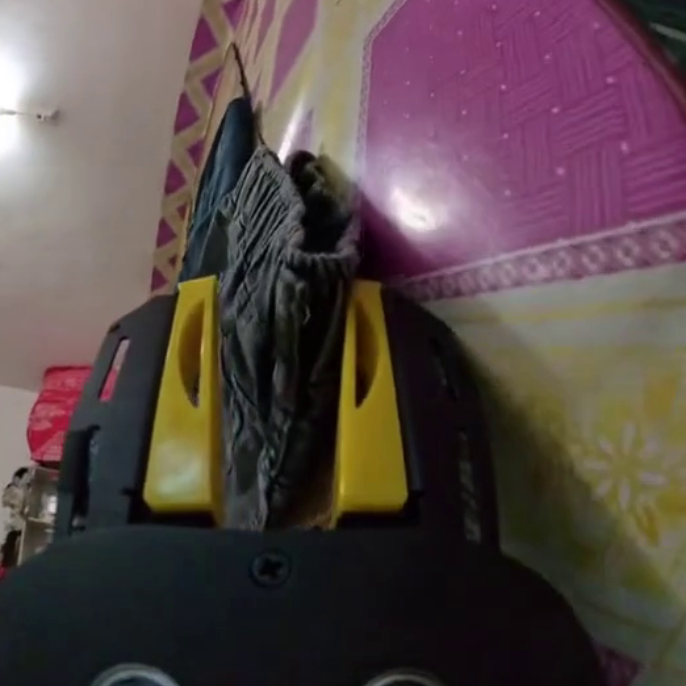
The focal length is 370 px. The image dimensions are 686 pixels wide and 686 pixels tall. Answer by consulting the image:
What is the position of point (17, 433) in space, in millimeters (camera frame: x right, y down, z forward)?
(-3153, 1049, 2797)

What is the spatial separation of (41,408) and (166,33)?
3263 mm

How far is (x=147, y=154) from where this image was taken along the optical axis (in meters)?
1.802

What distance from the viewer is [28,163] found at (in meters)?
1.554

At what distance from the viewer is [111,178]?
183.2cm

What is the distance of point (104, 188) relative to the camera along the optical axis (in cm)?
187.3

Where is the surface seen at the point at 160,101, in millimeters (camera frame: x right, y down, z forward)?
(-973, -1302, 1596)

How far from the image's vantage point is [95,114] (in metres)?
1.510

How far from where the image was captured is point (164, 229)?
2.220 meters

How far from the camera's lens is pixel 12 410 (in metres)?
2.869

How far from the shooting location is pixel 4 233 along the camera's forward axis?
1.821 meters

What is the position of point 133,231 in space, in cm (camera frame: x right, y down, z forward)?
(-140.5, -71.9, 217.4)

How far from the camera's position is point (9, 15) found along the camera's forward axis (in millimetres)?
883

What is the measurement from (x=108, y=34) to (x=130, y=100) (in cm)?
39.6

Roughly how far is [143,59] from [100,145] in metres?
0.582

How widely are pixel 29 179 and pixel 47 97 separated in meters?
0.569

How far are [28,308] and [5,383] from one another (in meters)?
1.314

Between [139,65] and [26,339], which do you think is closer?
[139,65]

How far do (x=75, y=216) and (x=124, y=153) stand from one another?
1.954ft
